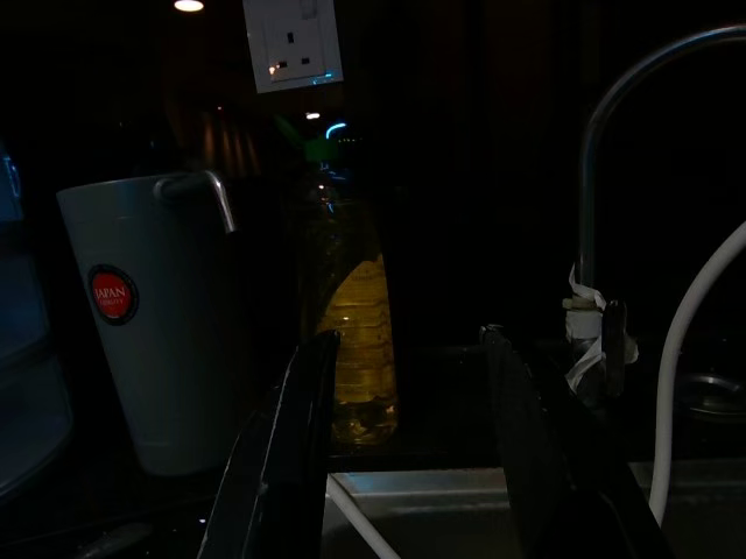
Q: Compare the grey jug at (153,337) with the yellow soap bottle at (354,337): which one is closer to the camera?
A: grey jug
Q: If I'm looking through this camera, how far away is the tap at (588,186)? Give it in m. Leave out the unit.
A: 0.364
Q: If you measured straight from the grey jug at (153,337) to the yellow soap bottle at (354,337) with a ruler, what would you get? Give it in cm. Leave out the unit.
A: 16.1
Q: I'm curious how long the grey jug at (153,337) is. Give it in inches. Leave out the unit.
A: 9.2
